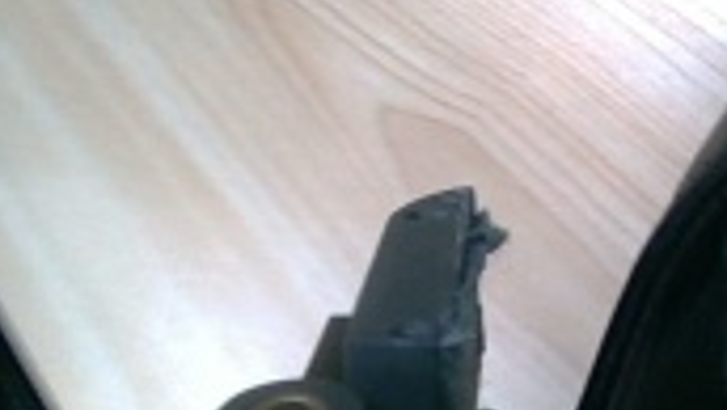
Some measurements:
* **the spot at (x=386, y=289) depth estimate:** 8.7 centimeters
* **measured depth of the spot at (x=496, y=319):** 19.7 centimeters
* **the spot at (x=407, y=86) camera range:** 22.3 centimeters
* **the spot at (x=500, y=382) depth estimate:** 19.4 centimeters
